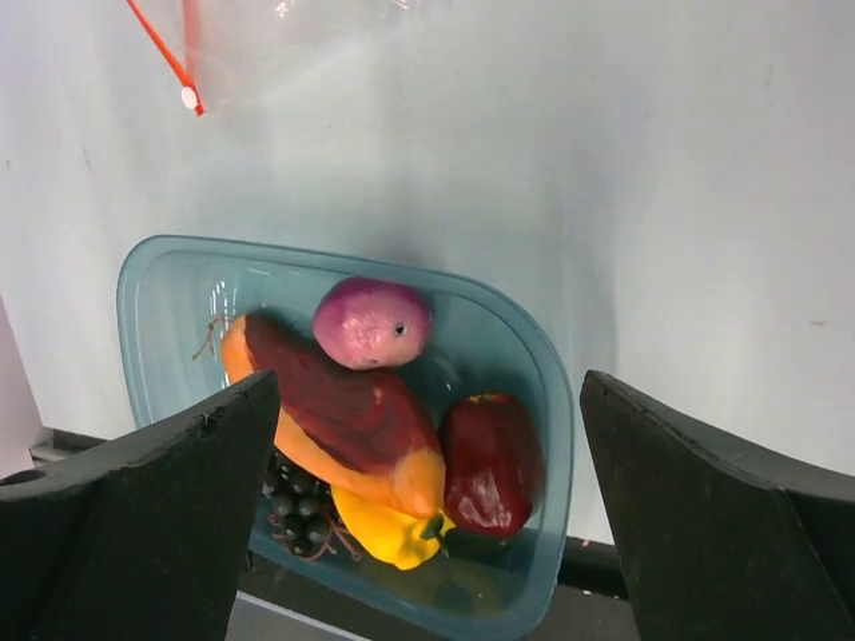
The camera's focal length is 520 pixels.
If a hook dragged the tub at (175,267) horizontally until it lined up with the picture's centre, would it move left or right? right
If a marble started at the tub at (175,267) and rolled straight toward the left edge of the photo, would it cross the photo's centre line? no
